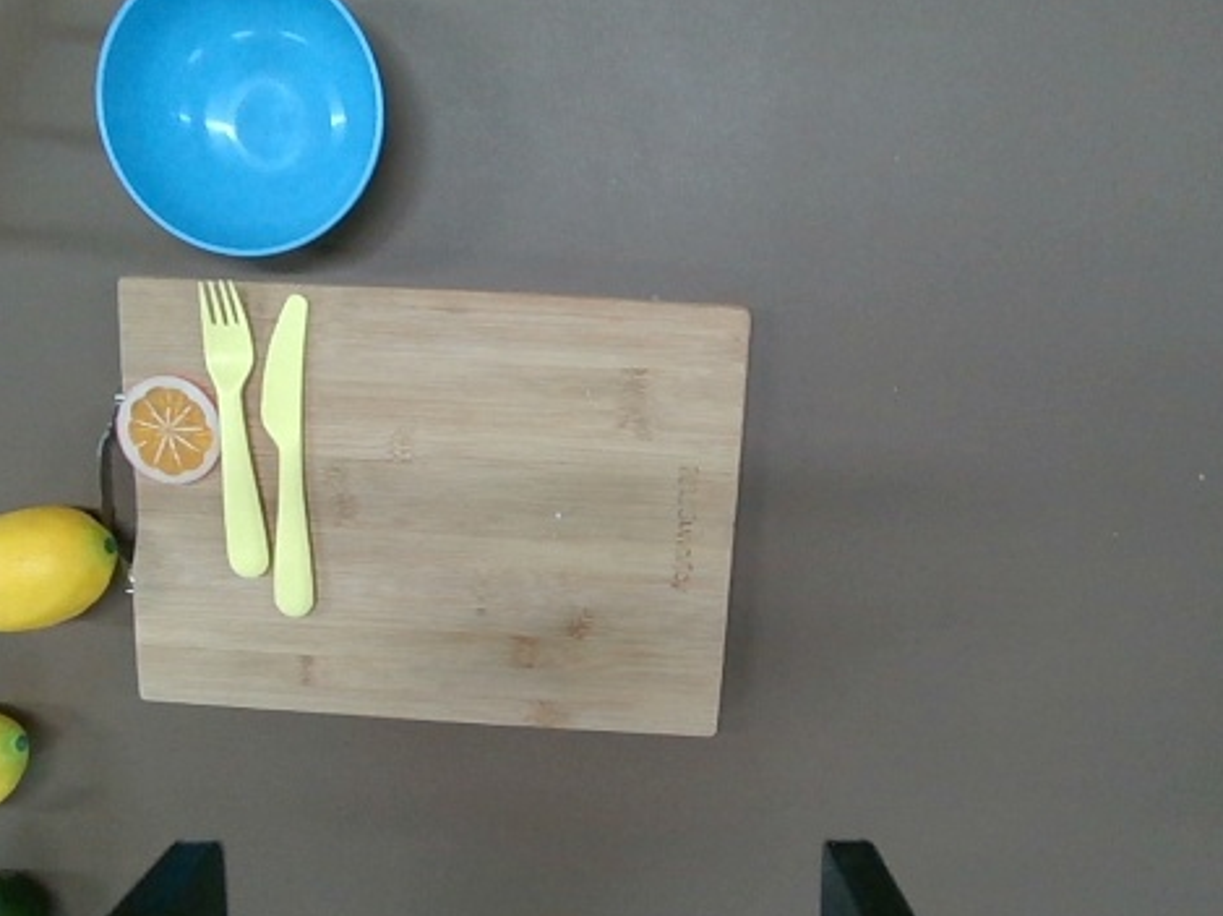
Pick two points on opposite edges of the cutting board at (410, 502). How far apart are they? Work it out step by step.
Real size ≈ 32.7 cm
Edges: (136, 485), (732, 523)
Size in the image = √((732 - 136)² + (523 - 485)²) = 597 px
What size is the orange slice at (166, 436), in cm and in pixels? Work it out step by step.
Real size ≈ 5.7 cm
Edges: (166, 377), (166, 481)
Size in the image = 481 - 377 = 104 px
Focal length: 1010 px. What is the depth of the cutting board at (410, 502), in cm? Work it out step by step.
Distance from the camera = focal length · real size / size in the image = 1010 · 32.7 / 597 = 55.3 cm
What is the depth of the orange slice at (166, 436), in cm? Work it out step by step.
Distance from the camera = focal length · real size / size in the image = 1010 · 5.7 / 104 = 55.4 cm
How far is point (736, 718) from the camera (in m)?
0.578
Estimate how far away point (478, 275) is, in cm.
53.1
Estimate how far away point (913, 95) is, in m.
0.503
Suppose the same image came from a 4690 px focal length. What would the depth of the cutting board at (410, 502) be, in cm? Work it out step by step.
Distance from the camera = focal length · real size / size in the image = 4690 · 32.7 / 597 = 256.9 cm
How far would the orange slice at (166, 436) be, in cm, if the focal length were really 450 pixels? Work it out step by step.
Distance from the camera = focal length · real size / size in the image = 450 · 5.7 / 104 = 24.7 cm
